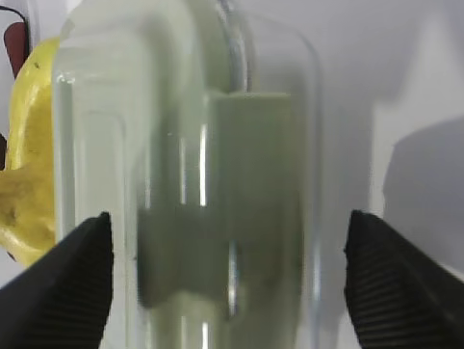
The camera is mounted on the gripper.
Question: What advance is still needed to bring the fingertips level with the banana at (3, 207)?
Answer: Roughly 95 mm ahead of the tips.

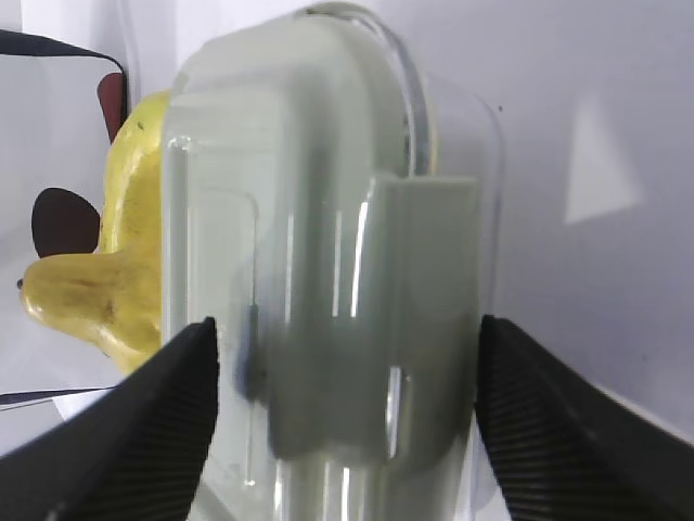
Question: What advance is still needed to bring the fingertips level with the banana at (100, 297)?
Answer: Roughly 84 mm ahead of the tips.

